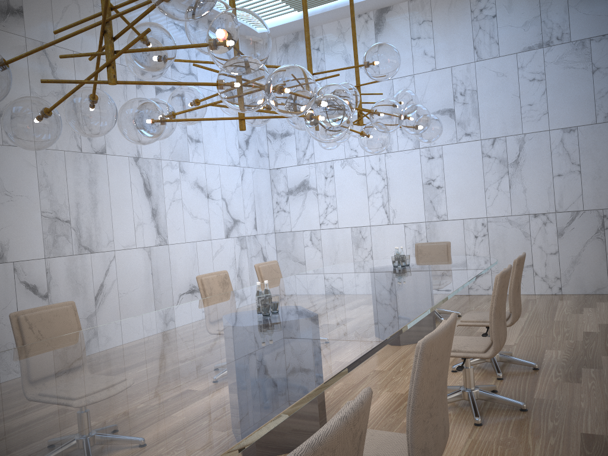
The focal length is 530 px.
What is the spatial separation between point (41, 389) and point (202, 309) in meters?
1.81

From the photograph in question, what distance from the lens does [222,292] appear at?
524 centimetres

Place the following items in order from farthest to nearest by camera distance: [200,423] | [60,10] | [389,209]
[389,209] → [60,10] → [200,423]

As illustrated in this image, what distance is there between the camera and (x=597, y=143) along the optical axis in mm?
7687

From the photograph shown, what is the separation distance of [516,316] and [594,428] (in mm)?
1229

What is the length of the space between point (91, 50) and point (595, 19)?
703cm

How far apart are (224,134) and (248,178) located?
976 mm

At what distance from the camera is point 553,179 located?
7994 millimetres

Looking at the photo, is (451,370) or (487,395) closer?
(487,395)

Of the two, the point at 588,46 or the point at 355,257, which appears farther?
the point at 355,257

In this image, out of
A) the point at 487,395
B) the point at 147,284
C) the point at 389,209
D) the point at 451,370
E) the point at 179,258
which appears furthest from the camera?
the point at 389,209

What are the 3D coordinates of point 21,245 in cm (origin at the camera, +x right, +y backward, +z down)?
(-307, -572, 19)

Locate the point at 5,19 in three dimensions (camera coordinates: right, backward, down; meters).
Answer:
(-3.25, -5.74, -2.27)

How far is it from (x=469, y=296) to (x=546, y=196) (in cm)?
195

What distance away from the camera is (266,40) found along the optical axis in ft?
7.40

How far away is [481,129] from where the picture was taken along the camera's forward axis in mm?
8433

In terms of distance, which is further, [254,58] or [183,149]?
[183,149]

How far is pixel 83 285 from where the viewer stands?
20.9ft

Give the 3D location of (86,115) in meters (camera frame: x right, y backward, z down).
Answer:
(-1.18, -2.85, -0.61)

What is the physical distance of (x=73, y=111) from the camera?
2.85 metres

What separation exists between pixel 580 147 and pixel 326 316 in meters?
6.28

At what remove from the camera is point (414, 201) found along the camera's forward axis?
355 inches

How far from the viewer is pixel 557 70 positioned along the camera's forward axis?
7881 mm
